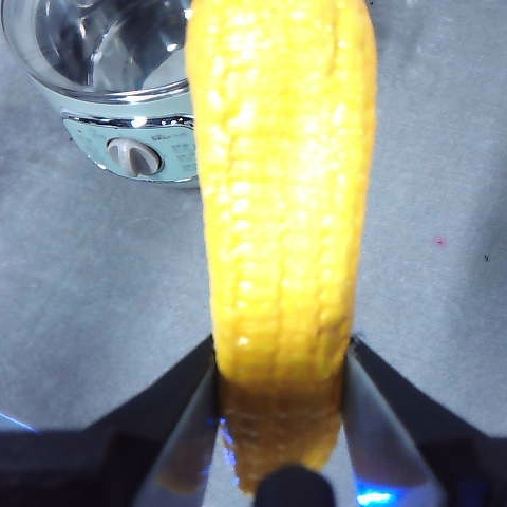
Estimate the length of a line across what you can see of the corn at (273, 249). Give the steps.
Actual span: about 3.2 cm
Opposite edges: (206, 249), (360, 249)
Span in the image = 360 - 206 = 154 px
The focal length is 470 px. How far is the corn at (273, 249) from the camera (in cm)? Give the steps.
Distance = focal length * actual span / span in the image = 470 * 3.2 / 154 = 9.8 cm
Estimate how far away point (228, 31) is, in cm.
8.5
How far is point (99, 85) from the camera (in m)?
0.432
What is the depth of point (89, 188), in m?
0.460
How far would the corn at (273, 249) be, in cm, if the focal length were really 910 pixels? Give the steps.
Distance = focal length * actual span / span in the image = 910 * 3.2 / 154 = 18.9 cm
